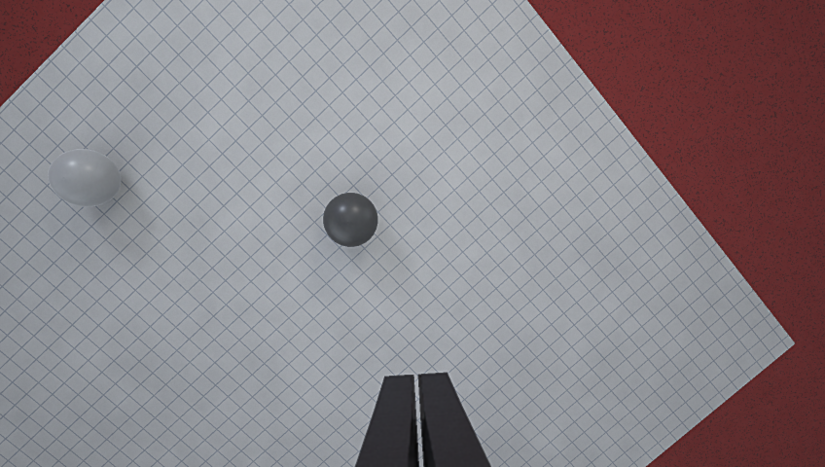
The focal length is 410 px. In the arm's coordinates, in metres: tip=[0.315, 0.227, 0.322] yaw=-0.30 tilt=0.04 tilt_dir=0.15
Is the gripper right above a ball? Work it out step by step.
Ball: at (350, 219)
Spot straight below the gripper: (399, 250)
Gap right in the picture ≈ -0.036 m
Gap up in the picture ≈ 0.034 m
Picture right, in the arm's axes = (cos(yaw), sin(yaw)) = (cos(-0.30), sin(-0.30)) = (0.955, -0.296)
Picture up, in the arm's axes = (-sin(yaw), cos(yaw)) = (0.296, 0.955)
Move = gap right × picture right + gap up × picture up = -0.036 × (0.955, -0.296) + 0.034 × (0.296, 0.955) = (-0.024, 0.043) m
Goal = tip + move = (0.315, 0.227) + (-0.024, 0.043) = (0.291, 0.270) m
Distance to move = √((-0.024)² + 0.043²) = 0.049 m
Lined up (within 0.02 m)? 0.049 ≥ 0.02, so no
